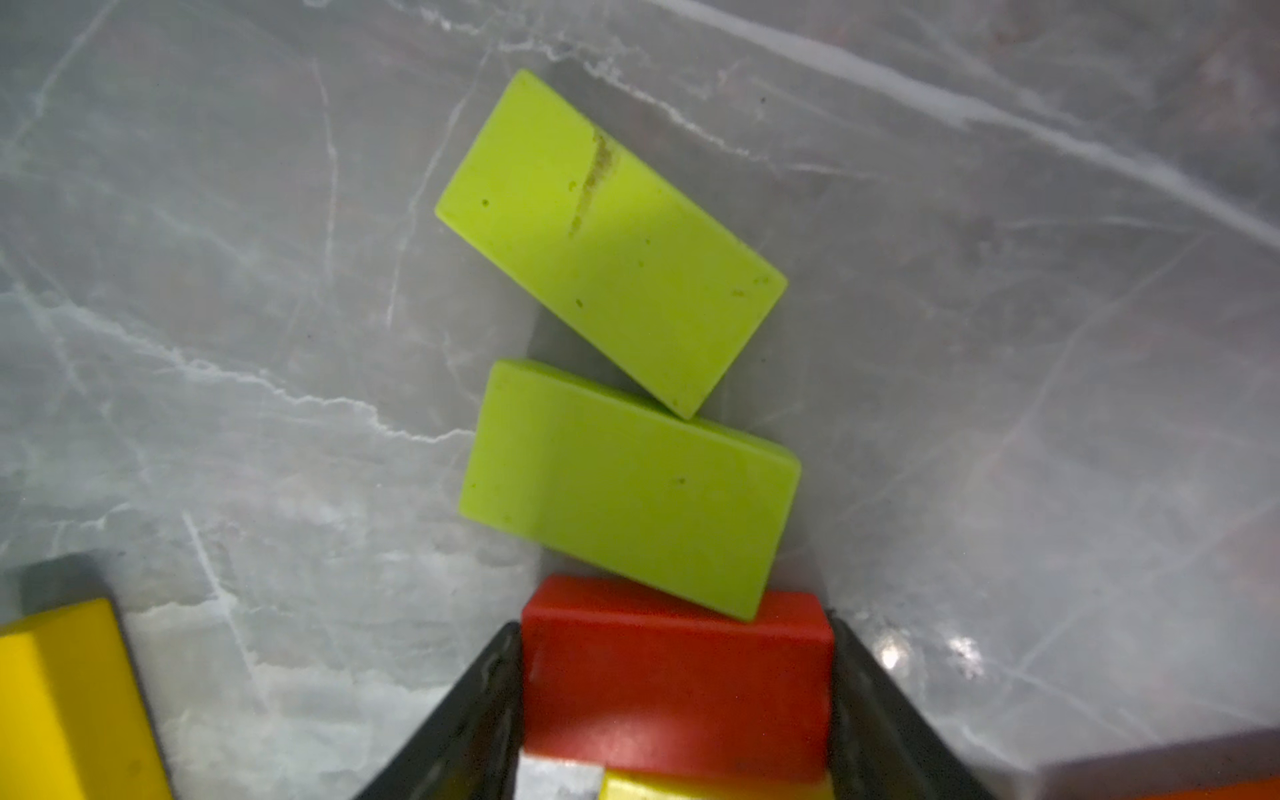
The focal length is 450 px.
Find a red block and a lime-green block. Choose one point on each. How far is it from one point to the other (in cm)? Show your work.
Red block: pixel (673, 690), depth ≈ 8.4 cm
Lime-green block: pixel (553, 201), depth ≈ 8.2 cm
Difference across the image ≈ 8.7 cm
Depth difference = 8.4 − 8.2 = 0.2 cm
Distance = √(difference across the image² + depth difference²) = √(8.7² + 0.2²) = 8.7 cm
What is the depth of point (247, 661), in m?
0.11
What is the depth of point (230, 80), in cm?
9.9
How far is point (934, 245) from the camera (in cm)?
8.9
